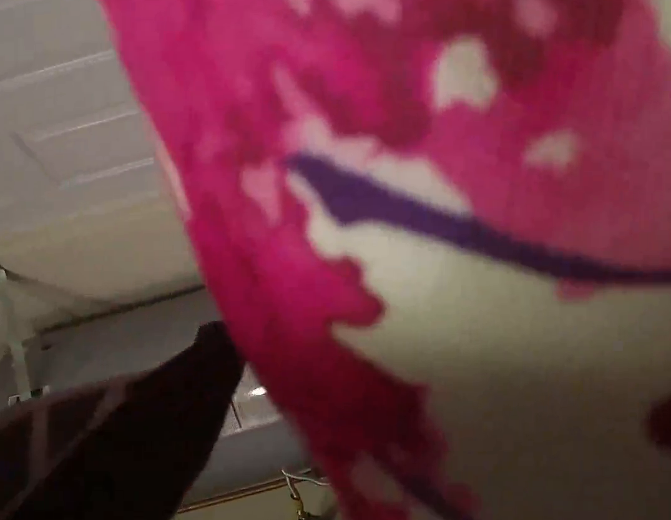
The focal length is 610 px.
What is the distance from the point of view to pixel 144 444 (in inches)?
3.50

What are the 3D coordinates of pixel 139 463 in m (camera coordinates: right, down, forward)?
(-0.028, 0.028, 0.088)

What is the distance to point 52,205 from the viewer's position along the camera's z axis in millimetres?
1588

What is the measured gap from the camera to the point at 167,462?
0.094 meters

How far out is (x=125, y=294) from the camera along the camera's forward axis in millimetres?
1995

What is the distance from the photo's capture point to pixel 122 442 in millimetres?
85

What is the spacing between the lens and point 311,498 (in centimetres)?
186.6

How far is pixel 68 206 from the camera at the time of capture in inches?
62.99

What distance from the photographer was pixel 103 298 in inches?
77.86

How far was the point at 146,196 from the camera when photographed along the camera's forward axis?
163.0cm
